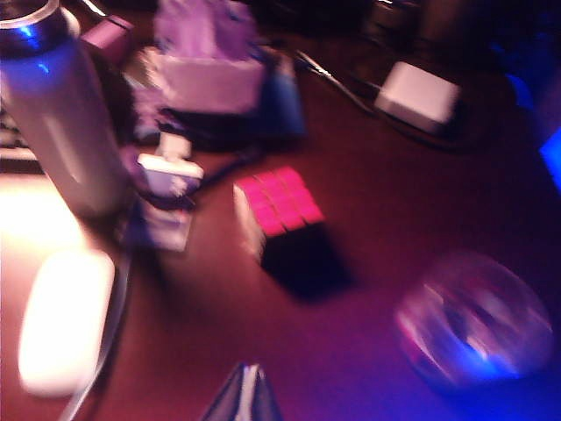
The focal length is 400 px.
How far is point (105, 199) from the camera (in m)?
0.38
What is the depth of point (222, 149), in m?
0.45
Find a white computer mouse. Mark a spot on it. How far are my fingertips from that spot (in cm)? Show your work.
Where the fingertips would meet: at (249, 371), depth: about 9.5 cm
White computer mouse: at (65, 315), depth: about 31.8 cm
Ahead = object depth - fingertip depth = 31.8 - 9.5 = 22.3 cm
Right of the fingertips: about -16.8 cm
Down from the fingertips: about 4.5 cm
Distance = sqrt(ahead^2 + right^2 + down^2) = sqrt(22.3^2 + (-16.8)^2 + 4.5^2) = 28.3 cm
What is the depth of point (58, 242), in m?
0.37
